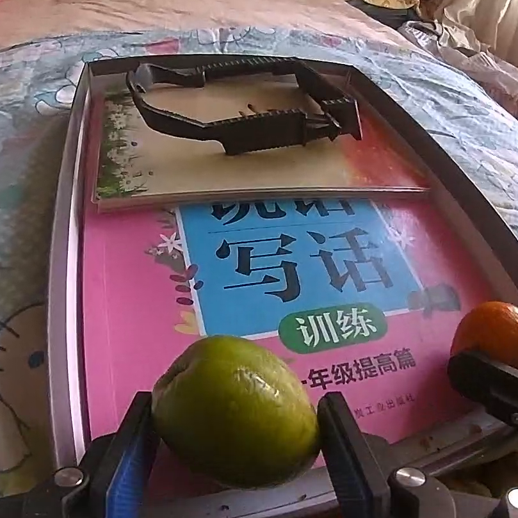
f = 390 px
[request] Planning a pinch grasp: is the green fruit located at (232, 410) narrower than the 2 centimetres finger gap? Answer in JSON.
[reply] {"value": false}
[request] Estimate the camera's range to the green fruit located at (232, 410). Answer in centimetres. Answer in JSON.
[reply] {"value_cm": 9.3}
